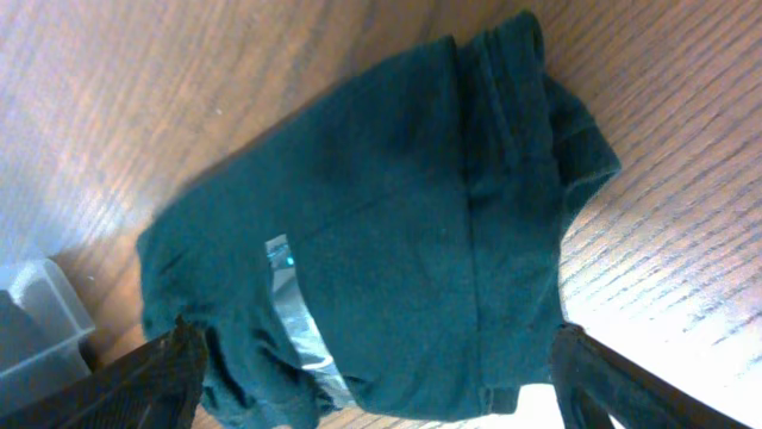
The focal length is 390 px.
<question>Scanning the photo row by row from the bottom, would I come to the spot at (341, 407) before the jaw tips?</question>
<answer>yes</answer>
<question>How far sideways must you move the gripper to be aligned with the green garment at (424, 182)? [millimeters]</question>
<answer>15 millimeters to the right</answer>
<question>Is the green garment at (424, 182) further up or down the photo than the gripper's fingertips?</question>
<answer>up</answer>
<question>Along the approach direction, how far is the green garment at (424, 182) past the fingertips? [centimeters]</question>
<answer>4.9 centimeters</answer>
